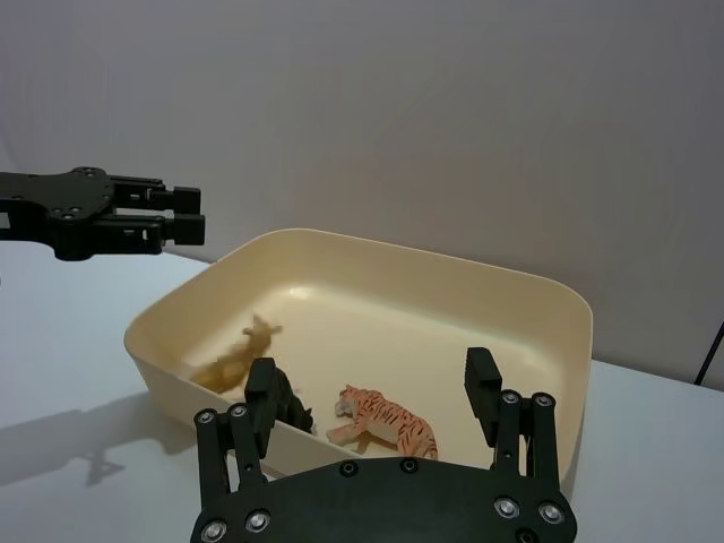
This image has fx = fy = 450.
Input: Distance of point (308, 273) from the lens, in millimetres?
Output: 546 mm
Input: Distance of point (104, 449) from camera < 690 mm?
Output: Yes
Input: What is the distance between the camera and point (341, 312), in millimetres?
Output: 519 mm
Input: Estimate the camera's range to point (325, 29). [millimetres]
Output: 410 mm
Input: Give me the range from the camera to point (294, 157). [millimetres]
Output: 493 mm
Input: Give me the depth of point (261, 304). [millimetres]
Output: 530 mm
